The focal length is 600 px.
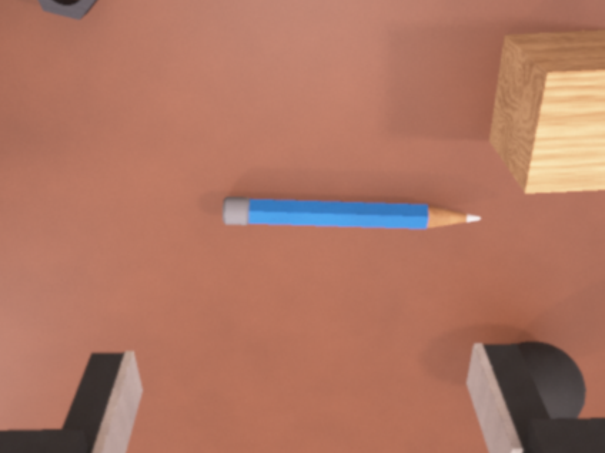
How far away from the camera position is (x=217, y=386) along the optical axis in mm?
292

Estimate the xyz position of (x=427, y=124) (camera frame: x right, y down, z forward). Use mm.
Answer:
(46, -37, 219)

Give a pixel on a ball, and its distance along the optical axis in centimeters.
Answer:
[555, 378], 25.0 centimeters

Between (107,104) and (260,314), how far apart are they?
4.40 inches

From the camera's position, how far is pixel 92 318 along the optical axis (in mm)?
266

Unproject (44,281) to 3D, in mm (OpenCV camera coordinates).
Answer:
(-110, 24, 254)

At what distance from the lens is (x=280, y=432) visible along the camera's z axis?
0.311 metres

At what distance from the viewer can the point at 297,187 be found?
0.762 feet

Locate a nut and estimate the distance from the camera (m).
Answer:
[62, 0], 0.187 m

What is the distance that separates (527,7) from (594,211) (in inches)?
3.57

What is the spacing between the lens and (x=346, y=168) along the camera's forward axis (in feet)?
0.749

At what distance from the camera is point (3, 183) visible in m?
0.228

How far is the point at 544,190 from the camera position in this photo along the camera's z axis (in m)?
0.190

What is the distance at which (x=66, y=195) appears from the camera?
0.232 meters

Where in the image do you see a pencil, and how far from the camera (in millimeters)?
(337, 214), 228 millimeters

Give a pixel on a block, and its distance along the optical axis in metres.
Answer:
(582, 110), 0.176 metres

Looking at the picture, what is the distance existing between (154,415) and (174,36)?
0.632 feet

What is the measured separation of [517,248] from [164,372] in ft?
0.561
